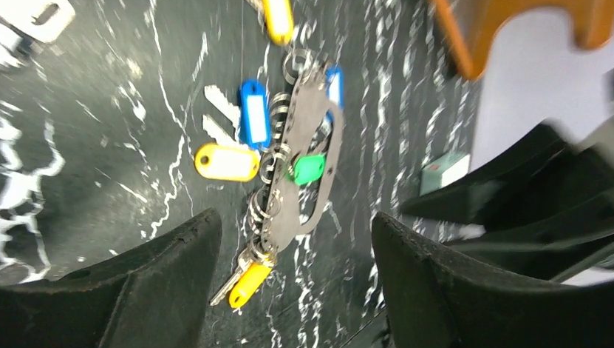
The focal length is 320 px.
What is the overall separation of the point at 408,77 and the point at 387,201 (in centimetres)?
15.6

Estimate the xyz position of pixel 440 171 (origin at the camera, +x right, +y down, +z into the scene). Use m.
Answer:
(0.195, -0.004, 0.469)

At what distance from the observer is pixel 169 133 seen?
0.600ft

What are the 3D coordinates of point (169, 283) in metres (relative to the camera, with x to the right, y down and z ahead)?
(-0.039, 0.031, 0.089)

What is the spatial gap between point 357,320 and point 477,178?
25.9 centimetres

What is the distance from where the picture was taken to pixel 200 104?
19.4cm

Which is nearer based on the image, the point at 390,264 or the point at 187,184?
the point at 390,264

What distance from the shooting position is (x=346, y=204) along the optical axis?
13.41 inches

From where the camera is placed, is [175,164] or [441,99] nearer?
[175,164]

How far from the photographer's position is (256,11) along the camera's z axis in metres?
0.212

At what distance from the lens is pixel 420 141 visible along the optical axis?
1.503 feet

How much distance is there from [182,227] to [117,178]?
7.7 centimetres

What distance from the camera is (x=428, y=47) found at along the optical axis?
0.423 metres

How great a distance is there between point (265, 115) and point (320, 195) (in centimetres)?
10.6

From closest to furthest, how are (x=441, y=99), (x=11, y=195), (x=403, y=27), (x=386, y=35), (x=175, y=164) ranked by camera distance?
(x=11, y=195), (x=175, y=164), (x=386, y=35), (x=403, y=27), (x=441, y=99)

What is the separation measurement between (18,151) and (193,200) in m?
0.090

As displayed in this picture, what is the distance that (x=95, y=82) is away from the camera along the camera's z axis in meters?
0.151

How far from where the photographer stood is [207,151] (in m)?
0.201

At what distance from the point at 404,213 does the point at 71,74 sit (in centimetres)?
23.4

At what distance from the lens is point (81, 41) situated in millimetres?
144

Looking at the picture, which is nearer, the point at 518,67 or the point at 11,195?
the point at 11,195

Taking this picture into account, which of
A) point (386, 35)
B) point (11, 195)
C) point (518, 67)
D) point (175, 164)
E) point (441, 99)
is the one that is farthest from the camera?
point (518, 67)

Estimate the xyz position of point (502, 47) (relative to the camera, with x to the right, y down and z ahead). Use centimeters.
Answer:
(39.6, -25.7, 65.2)
